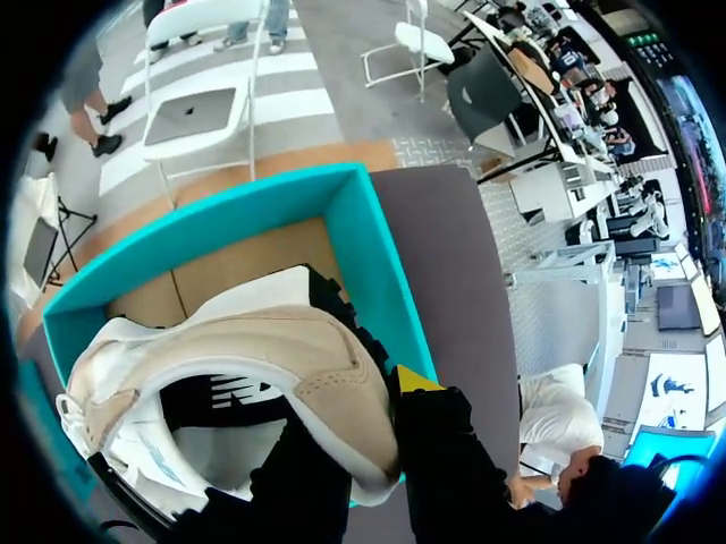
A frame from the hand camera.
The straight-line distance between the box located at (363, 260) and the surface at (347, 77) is one thousand six hundred fifteen millimetres.
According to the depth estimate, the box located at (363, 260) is two hundred twenty-four millimetres from the camera.
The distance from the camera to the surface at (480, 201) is four hundred thirty-four millimetres.
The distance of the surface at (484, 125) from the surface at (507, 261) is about one thousand one hundred twenty-four millimetres.
